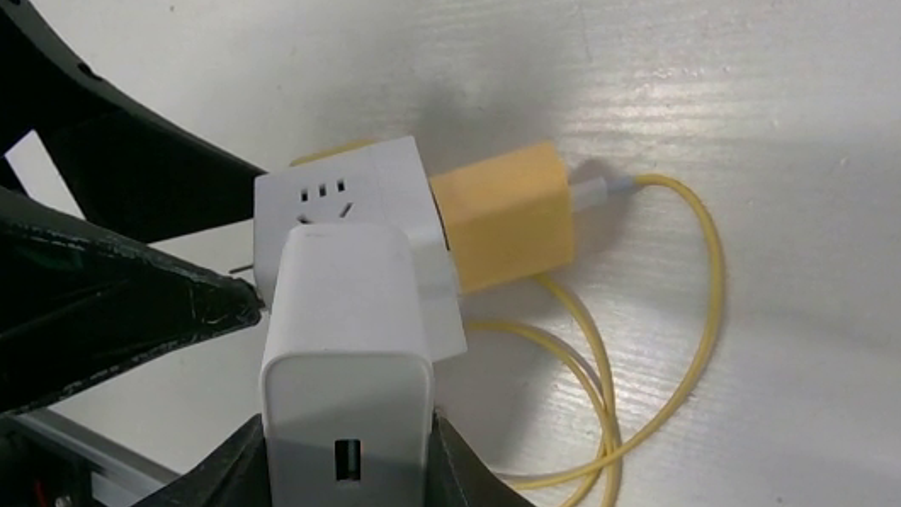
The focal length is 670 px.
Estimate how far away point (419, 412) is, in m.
0.12
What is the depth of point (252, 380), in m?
0.38
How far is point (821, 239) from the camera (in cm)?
19.9
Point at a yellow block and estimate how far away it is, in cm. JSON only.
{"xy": [505, 206], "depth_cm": 21.6}
